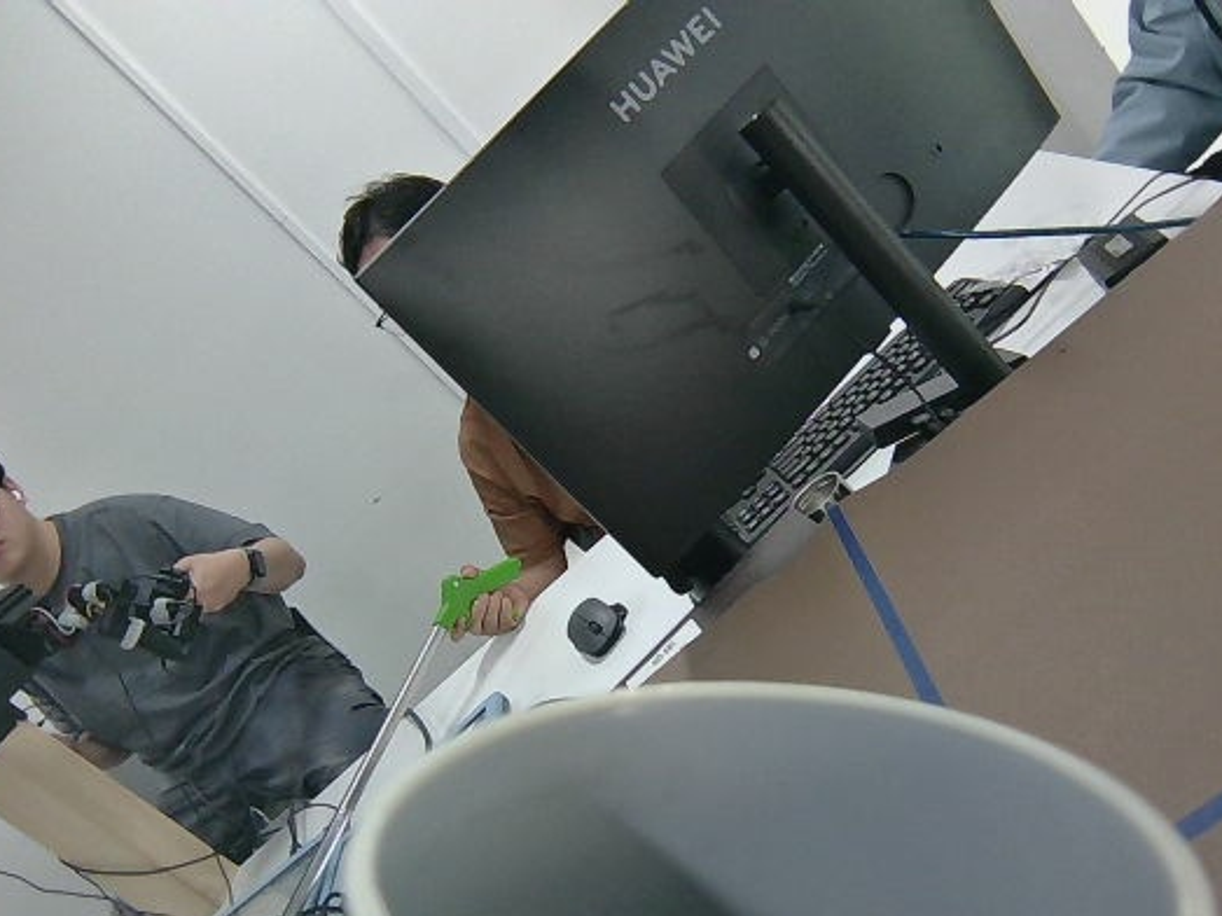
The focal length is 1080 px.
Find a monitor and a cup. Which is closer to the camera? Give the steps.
Monitor: pixel (629, 290), depth ≈ 79.4 cm
Cup: pixel (732, 900), depth ≈ 15.4 cm
Depths: 15.4 < 79.4
Closer to the camera: cup
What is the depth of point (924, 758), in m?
0.143
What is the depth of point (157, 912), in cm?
163.3
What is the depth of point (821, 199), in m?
0.756
